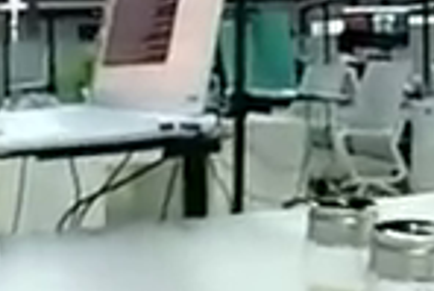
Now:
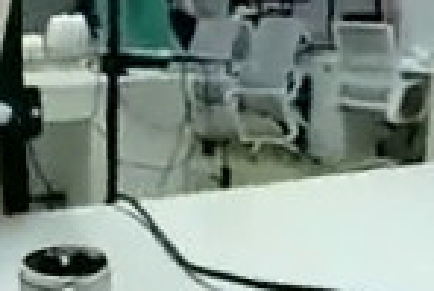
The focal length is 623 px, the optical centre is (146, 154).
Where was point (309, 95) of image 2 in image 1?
[410, 139]
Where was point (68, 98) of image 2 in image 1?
hidden
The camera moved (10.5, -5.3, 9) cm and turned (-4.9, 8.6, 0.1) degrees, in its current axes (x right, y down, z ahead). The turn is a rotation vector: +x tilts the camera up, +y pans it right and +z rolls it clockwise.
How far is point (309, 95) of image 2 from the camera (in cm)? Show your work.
Same point in image 1: (410, 139)
Lens distortion: too large to triangulate
Depth by eye ≈ 404.5 cm
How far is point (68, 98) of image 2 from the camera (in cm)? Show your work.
Same point in image 1: hidden, so can't triangulate
Depth by eye ≈ 212.9 cm
